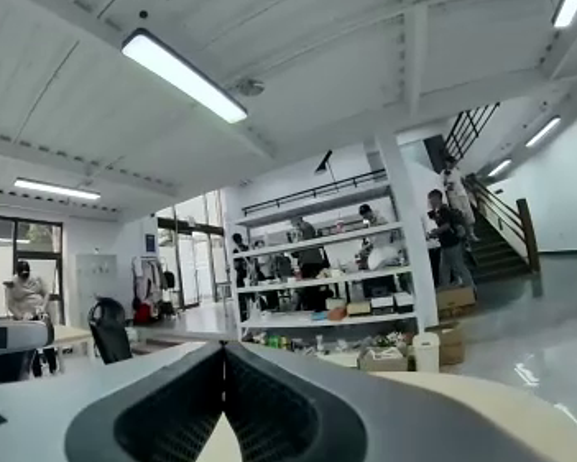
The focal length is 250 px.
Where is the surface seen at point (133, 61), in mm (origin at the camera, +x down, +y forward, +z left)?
(-1167, 1247, 984)

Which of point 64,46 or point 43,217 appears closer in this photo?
point 64,46

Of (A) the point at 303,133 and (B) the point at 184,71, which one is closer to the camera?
(B) the point at 184,71

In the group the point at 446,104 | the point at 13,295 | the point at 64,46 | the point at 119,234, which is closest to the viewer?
the point at 64,46

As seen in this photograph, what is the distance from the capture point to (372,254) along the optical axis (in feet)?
8.331

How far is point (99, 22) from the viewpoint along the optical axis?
0.970m

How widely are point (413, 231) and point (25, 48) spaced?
150.18 inches

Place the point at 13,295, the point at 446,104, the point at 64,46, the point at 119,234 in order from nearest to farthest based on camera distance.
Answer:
the point at 64,46
the point at 13,295
the point at 446,104
the point at 119,234

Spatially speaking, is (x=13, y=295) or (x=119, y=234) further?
(x=119, y=234)

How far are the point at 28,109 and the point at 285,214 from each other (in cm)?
298.2

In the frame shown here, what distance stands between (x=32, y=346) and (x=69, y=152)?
3319 millimetres

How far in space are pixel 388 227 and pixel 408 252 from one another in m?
0.430

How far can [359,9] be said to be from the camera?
1512 millimetres

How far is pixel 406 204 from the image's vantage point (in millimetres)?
2705

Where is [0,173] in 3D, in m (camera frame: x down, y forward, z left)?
(-0.812, 1.940, 3.929)

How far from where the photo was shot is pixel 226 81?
1.982 metres

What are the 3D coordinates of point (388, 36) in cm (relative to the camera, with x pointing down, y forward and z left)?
(-164.2, 183.3, -95.4)

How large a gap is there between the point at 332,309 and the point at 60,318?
192.51 inches

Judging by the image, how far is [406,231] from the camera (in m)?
2.660

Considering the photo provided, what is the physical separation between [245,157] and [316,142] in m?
1.052

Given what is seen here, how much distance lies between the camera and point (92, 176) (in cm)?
260.9

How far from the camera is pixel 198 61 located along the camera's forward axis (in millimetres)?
1669

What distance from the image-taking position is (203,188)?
386.4 cm
